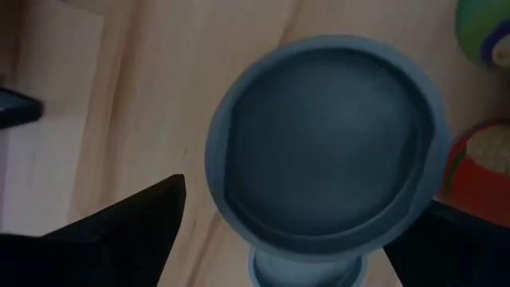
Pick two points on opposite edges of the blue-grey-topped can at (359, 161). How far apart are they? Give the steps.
True size ~ 6.5 cm
Edges: (205, 161), (445, 161)
Apparent size = 445 - 205 = 240 px
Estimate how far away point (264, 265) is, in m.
0.144
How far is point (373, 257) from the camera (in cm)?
17.5
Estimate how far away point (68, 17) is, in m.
0.135
